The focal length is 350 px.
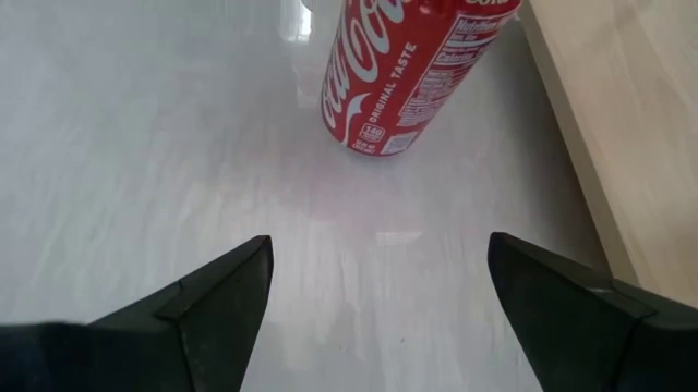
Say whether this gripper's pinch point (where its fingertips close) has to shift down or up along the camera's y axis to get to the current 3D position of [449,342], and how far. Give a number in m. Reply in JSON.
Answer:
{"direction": "down", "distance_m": 0.058}

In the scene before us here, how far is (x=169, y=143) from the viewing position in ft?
0.612

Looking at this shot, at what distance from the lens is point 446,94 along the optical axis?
0.521 ft

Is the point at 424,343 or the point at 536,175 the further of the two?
the point at 536,175

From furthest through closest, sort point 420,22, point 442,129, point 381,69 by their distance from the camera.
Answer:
point 442,129
point 381,69
point 420,22

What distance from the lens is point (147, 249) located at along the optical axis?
16.4cm

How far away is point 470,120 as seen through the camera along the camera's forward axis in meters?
0.250

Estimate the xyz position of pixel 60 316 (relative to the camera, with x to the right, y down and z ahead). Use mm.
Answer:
(-119, 50, 145)

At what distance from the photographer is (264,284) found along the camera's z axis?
0.098m

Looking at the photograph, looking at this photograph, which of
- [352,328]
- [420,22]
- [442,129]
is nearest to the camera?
[420,22]

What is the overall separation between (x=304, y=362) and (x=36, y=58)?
211 millimetres

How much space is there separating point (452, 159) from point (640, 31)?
19.2 centimetres

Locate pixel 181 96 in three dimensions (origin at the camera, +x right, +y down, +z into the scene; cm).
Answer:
(-9.4, -5.7, 19.9)

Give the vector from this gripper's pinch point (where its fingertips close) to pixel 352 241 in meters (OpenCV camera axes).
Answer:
(-0.007, 0.005, 0.082)

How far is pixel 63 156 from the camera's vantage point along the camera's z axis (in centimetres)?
17.0

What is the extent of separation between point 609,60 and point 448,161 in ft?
0.452

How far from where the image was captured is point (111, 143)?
17.9cm

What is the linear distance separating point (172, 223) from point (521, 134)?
238mm

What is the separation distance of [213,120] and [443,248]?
151 millimetres

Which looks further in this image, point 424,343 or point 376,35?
point 424,343

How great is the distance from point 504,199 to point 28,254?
0.254 metres

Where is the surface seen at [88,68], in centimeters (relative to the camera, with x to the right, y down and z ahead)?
(-14.2, -7.1, 19.2)

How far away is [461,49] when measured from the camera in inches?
5.10

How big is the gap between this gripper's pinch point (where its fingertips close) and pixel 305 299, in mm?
78

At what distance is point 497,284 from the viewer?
0.332 ft

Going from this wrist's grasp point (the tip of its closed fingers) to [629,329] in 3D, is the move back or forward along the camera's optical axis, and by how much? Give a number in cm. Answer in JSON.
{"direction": "back", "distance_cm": 5.0}
